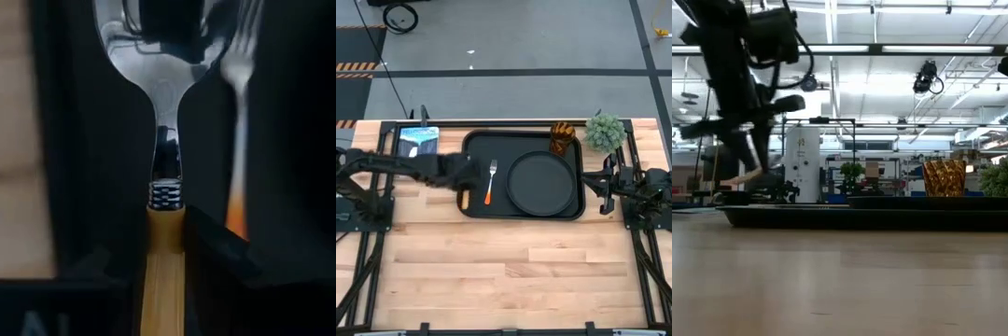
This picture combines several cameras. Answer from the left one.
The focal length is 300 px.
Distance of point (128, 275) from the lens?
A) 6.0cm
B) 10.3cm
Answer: A
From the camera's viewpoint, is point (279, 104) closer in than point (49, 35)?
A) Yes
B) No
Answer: B
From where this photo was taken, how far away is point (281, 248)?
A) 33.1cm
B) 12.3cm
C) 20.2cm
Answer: C
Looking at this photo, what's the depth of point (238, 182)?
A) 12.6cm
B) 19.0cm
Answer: B
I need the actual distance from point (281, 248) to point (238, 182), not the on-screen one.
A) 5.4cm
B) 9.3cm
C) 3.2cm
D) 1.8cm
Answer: A
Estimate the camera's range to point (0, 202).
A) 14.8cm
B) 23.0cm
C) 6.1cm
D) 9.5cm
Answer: A
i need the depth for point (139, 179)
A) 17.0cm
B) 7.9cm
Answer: A
